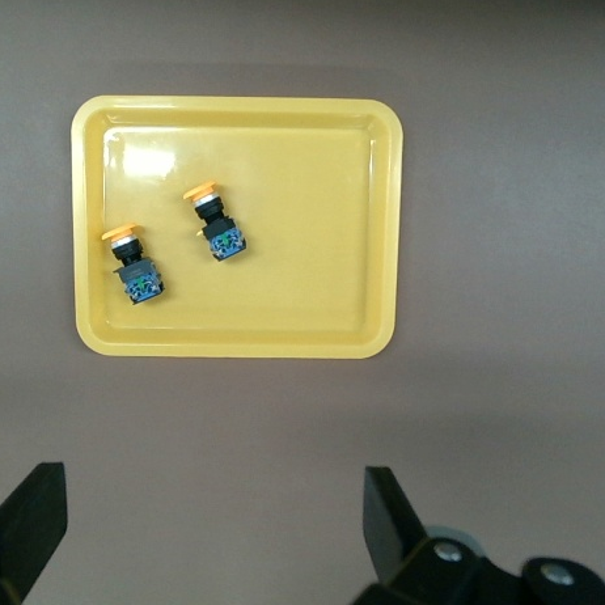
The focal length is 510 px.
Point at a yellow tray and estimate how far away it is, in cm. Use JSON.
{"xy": [307, 169], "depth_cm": 53.9}
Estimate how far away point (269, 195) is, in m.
0.542
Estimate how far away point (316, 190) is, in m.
0.542
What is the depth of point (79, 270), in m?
0.527
